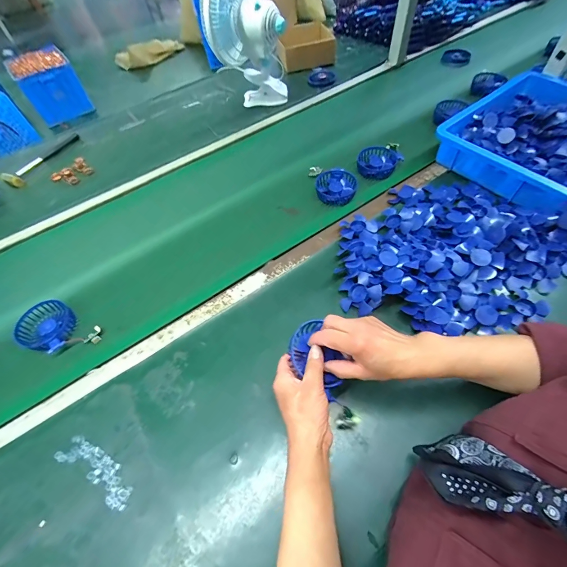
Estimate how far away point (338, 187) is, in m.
0.673
